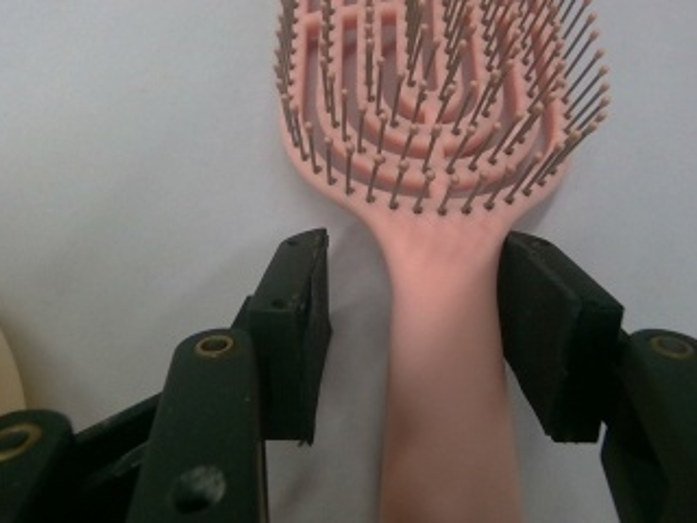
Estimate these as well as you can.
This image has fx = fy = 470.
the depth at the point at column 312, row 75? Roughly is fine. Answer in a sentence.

The depth of the point at column 312, row 75 is 10 centimeters.

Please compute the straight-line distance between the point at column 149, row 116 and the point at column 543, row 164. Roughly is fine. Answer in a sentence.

Taking depth into account, the point at column 149, row 116 and the point at column 543, row 164 are 10 centimeters apart.

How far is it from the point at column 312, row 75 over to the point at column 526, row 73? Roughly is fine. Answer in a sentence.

Between the point at column 312, row 75 and the point at column 526, row 73, the distance is 5 centimeters.

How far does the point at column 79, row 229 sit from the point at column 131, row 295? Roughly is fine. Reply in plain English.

Straight-line distance, the point at column 131, row 295 to the point at column 79, row 229: 2 centimeters.

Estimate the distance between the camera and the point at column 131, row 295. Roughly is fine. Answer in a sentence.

The point at column 131, row 295 appears at a camera distance of 11 centimeters.

